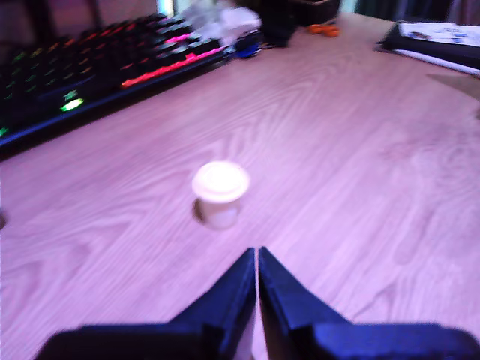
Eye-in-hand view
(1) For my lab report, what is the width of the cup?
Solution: 33 mm or so.
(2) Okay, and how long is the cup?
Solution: Roughly 47 mm at its longest.
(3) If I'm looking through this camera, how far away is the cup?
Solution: It's roughly 224 mm from the lens.
